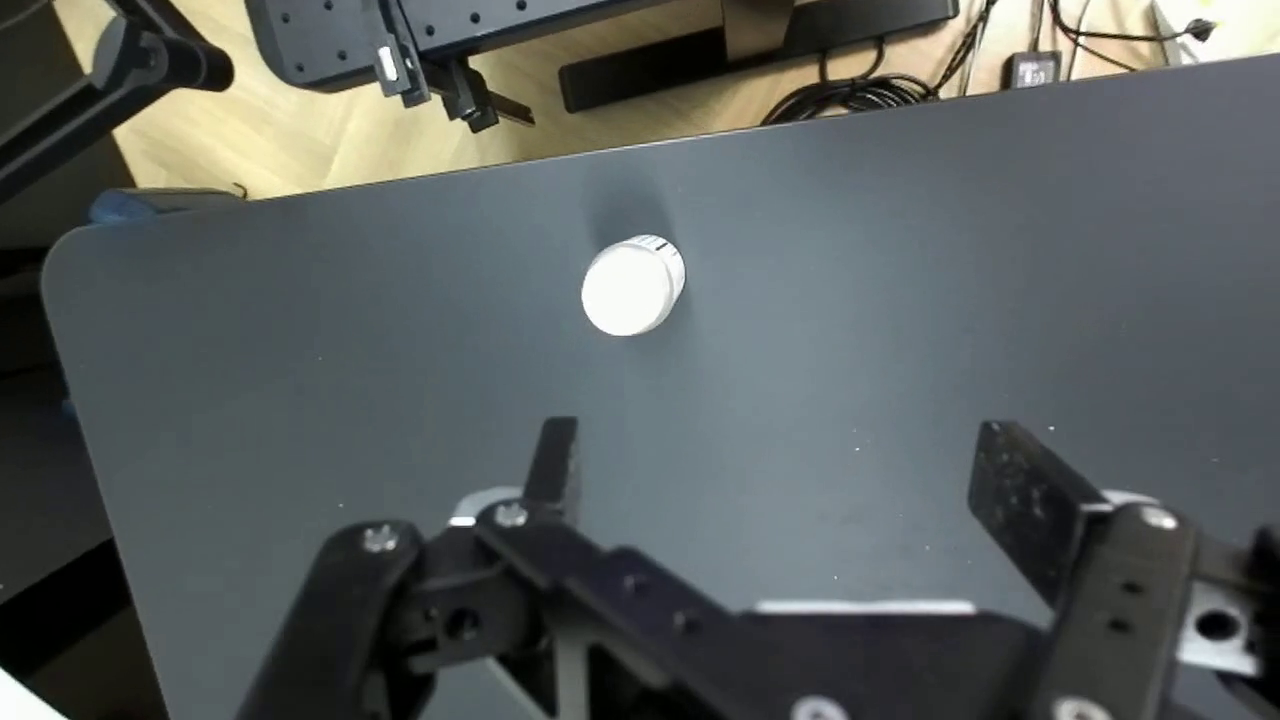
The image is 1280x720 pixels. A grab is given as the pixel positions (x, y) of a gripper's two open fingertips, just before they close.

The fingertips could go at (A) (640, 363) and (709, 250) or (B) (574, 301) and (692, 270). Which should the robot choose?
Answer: B

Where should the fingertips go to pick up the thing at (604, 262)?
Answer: [[594, 237], [673, 334]]

